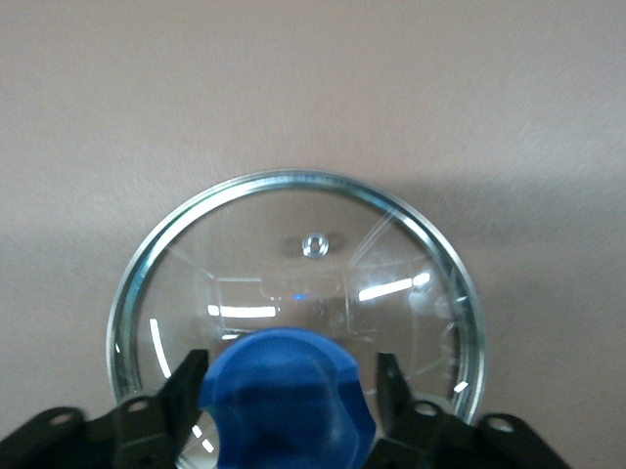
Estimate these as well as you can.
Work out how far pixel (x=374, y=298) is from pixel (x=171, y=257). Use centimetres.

Somewhere around 9.7 cm.

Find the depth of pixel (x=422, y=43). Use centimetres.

It's 17.1 cm away.

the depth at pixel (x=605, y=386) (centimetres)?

I'd say 18.3 cm.

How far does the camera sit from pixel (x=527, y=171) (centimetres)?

The depth is 17.5 cm.

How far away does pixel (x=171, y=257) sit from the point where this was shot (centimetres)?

17.8 cm, roughly.

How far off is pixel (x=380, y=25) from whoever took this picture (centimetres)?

About 17.0 cm.

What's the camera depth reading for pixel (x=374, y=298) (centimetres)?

It's roughly 17.9 cm from the lens.

